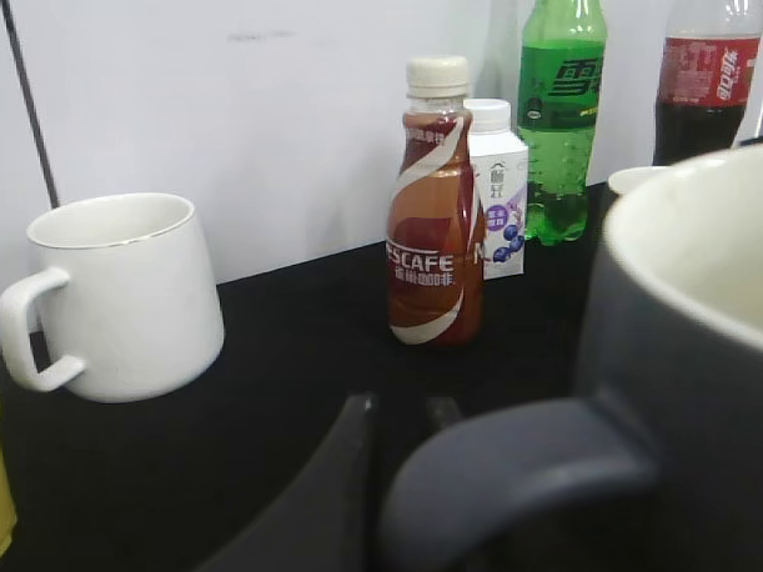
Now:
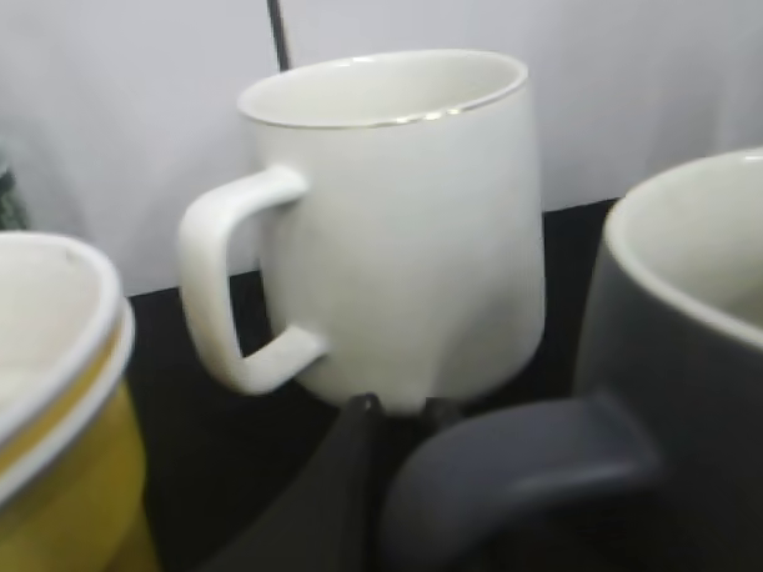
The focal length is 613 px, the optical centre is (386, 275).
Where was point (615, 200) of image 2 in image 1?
[284, 269]
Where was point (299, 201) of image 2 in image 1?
[66, 285]
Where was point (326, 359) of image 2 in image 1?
[87, 372]
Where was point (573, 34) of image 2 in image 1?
[242, 175]
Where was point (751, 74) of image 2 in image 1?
[353, 193]
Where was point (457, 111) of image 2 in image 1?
[156, 235]
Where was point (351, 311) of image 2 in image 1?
[101, 342]
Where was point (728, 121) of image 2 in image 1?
[345, 220]
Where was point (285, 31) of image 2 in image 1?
[49, 178]
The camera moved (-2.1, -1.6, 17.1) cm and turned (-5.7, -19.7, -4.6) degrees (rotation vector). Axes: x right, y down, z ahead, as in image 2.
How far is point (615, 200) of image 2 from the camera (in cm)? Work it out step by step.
Same point in image 1: (284, 269)
Lens distortion: small
With the camera's turn undone = (284, 269) rotated by (5.7, 19.7, 4.6) degrees = (500, 207)
Parallax in x = 500 − 615 = -115 px
Pixels from centre = 500 − 386 = 114 px
Depth = (focal length × move right − pixels from centre × move ahead) ÷ parallax = (613 × (-2.1) − 114 × 17.1) ÷ (-115) = (-1287.3 − 1949.4) ÷ (-115) = -3236.7 ÷ (-115) = 28.1 cm
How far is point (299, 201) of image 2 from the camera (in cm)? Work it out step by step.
Same point in image 1: (66, 285)
Lens distortion: small
With the camera's turn undone = (66, 285) rotated by (5.7, 19.7, 4.6) degrees = (303, 210)
Parallax in y = 210 − 201 = 9 px, too small to triangulate
Estimated depth ≈ 15.1 cm
